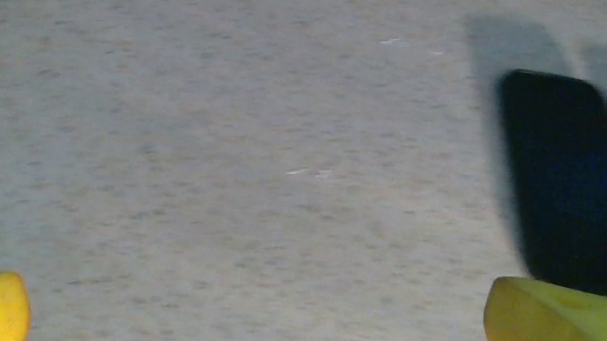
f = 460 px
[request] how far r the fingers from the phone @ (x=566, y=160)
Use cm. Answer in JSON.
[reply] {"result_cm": 28.5}
